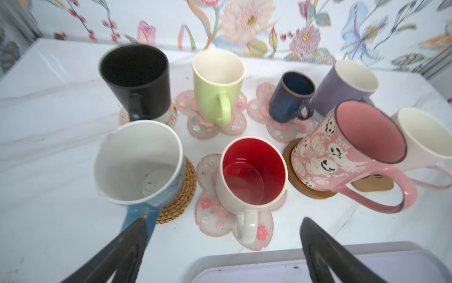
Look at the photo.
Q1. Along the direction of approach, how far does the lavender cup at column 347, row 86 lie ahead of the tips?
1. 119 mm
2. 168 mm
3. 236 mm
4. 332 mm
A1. 3.

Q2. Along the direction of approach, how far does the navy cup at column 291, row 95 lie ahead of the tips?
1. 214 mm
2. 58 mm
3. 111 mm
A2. 1.

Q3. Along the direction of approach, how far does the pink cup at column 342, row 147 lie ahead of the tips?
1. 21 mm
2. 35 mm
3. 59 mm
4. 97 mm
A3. 4.

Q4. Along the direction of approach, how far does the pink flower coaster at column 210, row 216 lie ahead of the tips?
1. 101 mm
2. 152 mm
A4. 1.

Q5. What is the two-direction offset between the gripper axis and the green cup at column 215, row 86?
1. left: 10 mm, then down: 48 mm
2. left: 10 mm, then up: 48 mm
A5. 2.

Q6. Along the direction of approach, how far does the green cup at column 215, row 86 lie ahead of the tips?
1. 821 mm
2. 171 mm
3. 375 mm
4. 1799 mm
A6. 2.

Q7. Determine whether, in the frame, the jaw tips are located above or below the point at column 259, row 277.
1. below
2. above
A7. 2.

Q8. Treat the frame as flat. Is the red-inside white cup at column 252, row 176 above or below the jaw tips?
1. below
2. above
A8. 2.

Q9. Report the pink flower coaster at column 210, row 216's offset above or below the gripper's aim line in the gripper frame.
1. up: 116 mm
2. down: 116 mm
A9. 2.

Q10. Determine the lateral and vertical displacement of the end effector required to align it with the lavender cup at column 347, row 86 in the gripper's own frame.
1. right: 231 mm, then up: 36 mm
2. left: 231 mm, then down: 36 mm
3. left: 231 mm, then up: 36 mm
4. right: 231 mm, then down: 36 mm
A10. 1.

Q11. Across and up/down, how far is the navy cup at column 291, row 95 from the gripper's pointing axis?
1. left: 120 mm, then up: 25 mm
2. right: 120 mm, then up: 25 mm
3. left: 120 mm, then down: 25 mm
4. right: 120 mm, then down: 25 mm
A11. 2.

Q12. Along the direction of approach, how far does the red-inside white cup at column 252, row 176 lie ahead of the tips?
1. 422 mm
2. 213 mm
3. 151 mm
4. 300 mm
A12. 3.

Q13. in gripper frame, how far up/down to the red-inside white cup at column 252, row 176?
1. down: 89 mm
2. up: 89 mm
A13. 1.

